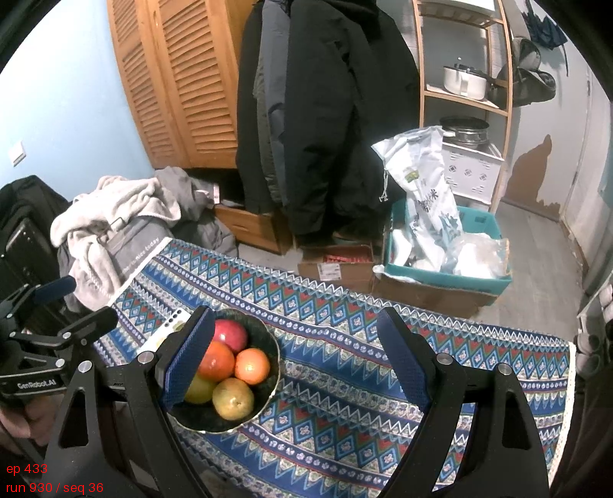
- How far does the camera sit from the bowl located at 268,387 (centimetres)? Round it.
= 31
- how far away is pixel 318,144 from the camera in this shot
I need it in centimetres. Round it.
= 49
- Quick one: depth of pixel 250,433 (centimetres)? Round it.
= 28
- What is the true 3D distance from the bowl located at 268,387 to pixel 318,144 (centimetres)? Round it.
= 49
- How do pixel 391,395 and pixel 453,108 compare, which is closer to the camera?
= pixel 391,395
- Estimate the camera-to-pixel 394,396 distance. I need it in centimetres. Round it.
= 29
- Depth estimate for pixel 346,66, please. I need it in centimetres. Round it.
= 42
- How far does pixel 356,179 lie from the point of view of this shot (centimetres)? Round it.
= 61
